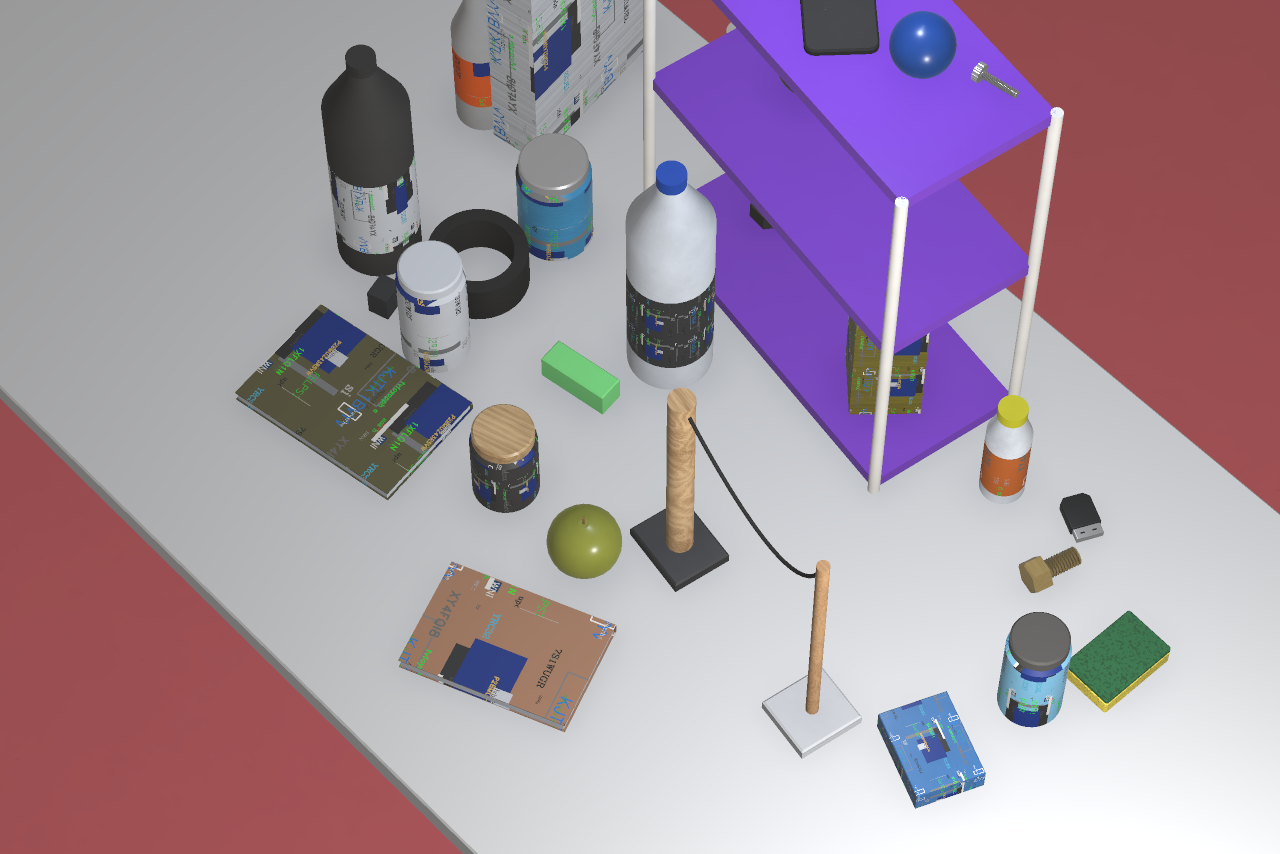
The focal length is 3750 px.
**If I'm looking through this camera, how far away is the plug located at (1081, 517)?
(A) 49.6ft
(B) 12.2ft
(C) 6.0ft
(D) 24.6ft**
B

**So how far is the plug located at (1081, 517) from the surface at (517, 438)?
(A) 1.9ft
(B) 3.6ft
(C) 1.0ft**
A

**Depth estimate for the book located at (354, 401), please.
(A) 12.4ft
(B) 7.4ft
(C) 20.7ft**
A

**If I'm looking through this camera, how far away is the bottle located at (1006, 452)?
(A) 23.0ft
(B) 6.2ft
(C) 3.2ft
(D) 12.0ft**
D

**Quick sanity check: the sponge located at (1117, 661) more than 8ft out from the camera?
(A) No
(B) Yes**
B

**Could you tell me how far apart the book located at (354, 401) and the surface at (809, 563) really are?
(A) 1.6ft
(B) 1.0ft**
A

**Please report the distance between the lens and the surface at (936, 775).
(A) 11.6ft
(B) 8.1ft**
A

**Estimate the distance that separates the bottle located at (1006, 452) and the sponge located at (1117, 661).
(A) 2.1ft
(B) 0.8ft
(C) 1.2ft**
B

